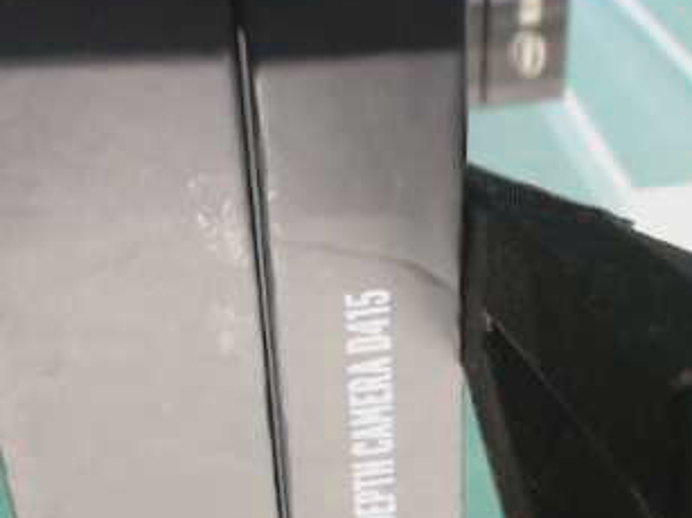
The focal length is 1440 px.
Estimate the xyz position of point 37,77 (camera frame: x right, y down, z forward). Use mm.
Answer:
(-29, -17, 136)

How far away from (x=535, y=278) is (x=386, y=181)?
20 mm

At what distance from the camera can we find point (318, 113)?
14.3cm

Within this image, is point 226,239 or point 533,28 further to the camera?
point 533,28

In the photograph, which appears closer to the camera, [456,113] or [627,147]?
[456,113]

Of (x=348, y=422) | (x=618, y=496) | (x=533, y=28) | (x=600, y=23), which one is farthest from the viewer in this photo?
(x=600, y=23)

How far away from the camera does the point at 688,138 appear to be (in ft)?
1.202

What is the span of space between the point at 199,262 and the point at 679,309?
5.5cm

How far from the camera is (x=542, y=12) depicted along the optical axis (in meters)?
0.347

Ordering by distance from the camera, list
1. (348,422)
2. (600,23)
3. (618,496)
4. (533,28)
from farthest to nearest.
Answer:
(600,23)
(533,28)
(348,422)
(618,496)

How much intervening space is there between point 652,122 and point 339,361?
23.1 cm

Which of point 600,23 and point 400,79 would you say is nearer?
point 400,79

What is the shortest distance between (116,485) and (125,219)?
0.037 metres

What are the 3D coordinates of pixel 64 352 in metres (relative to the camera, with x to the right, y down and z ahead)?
(-0.030, 0.010, 0.157)

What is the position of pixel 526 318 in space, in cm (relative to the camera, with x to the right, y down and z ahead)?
(1.7, 0.6, 14.2)

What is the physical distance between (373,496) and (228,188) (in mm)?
47

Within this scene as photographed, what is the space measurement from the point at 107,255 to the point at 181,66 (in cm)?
2.4

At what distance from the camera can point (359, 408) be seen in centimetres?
16.7

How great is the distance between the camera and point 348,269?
0.509ft

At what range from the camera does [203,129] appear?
0.466 ft

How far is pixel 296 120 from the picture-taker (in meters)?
0.144

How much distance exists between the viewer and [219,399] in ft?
0.536

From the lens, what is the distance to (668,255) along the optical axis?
12.8 centimetres
